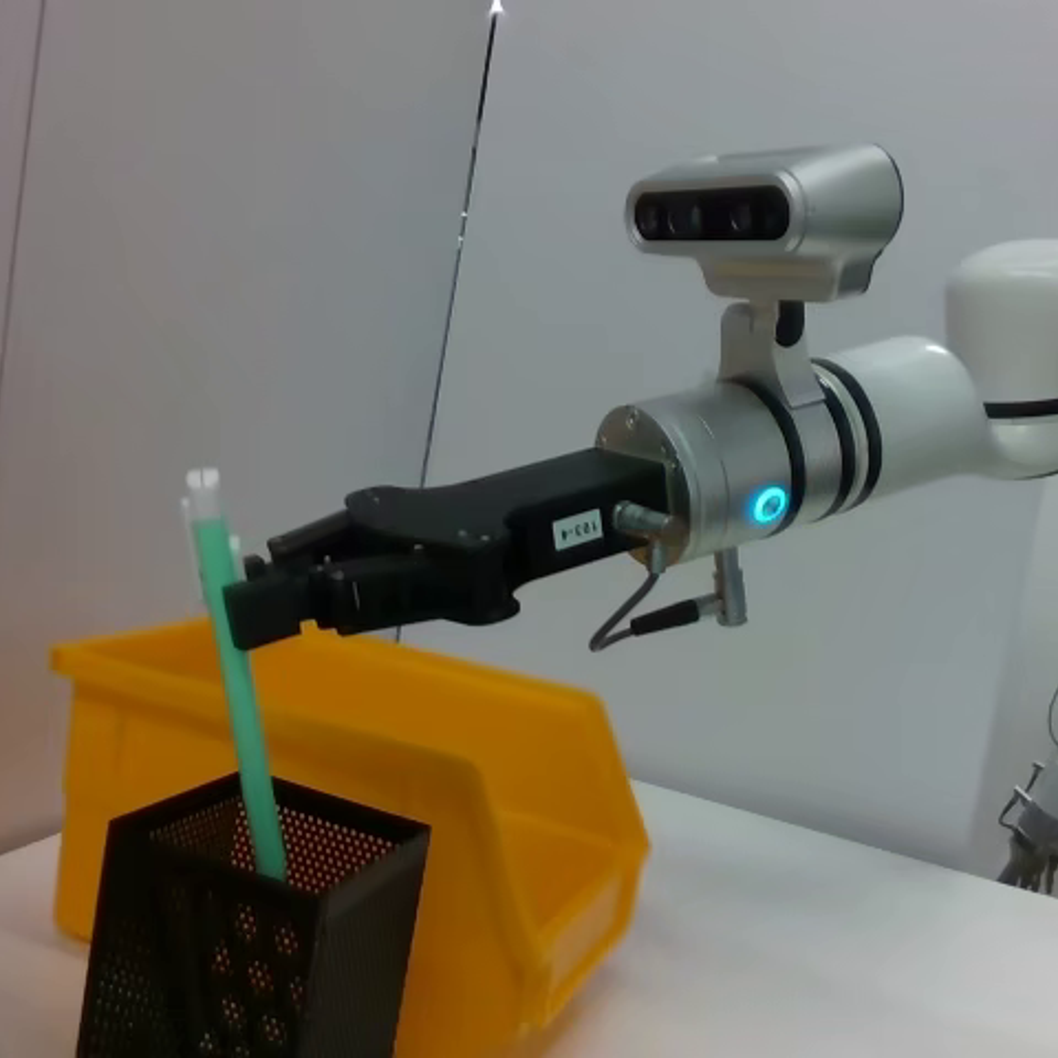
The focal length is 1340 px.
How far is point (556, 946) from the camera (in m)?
0.48
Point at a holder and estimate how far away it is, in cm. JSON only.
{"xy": [254, 937], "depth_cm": 36.8}
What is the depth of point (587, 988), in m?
0.58
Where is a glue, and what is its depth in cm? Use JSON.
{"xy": [234, 673], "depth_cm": 39.0}
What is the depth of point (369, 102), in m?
0.79
